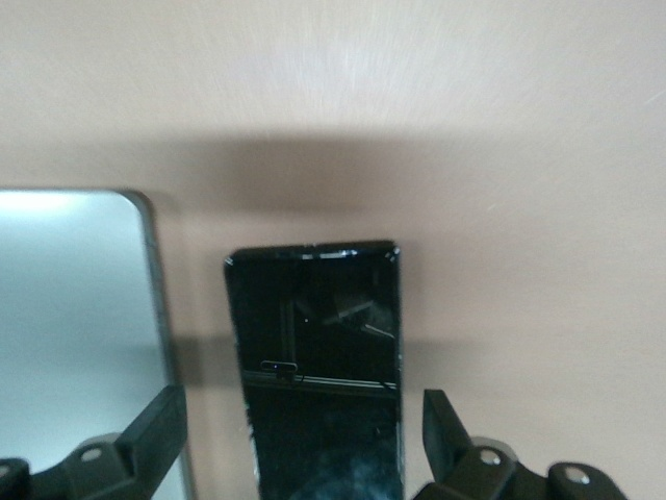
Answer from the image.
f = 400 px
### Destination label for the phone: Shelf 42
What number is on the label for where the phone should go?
Shelf 42

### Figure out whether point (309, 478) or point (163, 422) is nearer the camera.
Point (163, 422)

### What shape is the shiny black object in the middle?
It is a tall, narrow rectangle.

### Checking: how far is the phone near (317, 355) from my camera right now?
163 millimeters

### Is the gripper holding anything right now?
No, it looks empty.

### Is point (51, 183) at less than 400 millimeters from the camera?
Yes

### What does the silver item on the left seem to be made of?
It seems to be made of smooth, matte metal.

